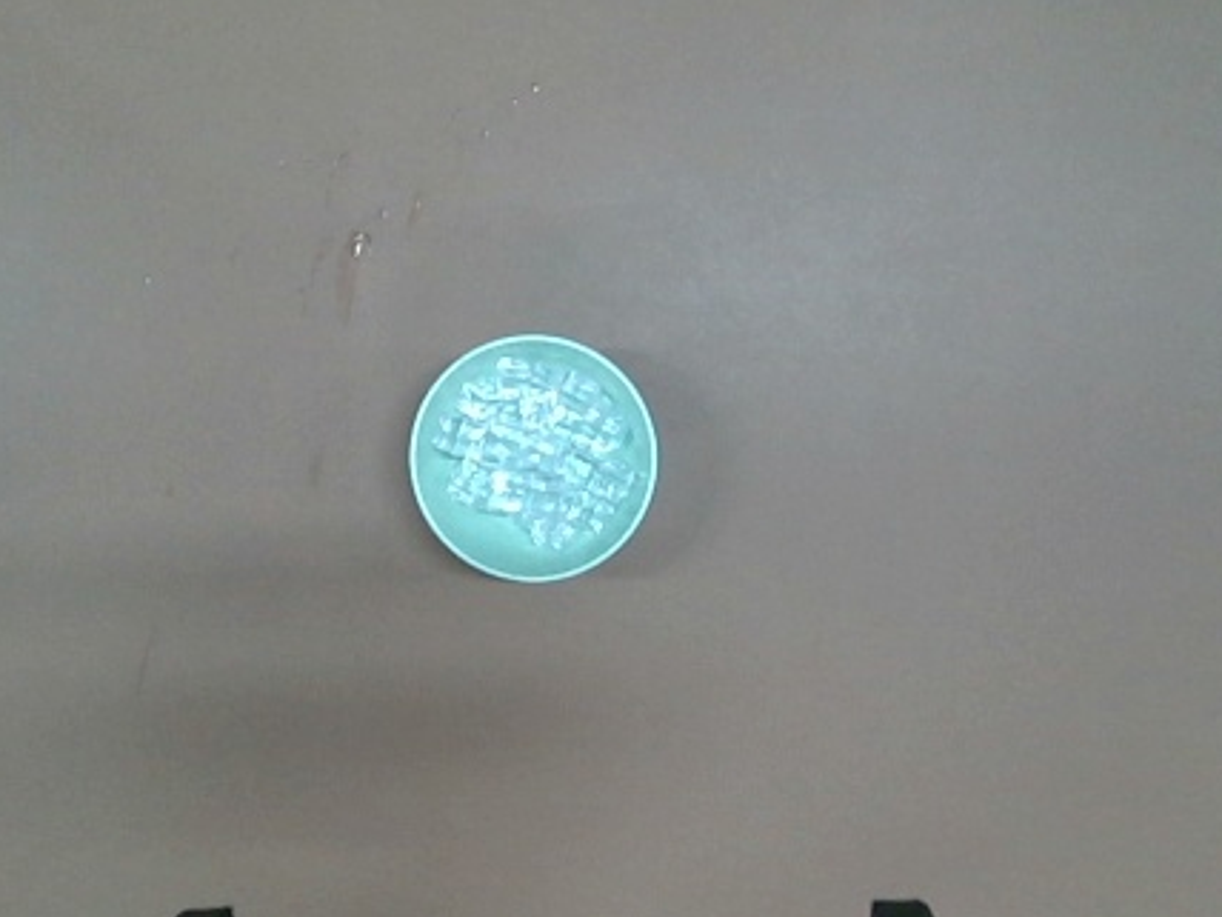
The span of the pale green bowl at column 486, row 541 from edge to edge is 5 inches.
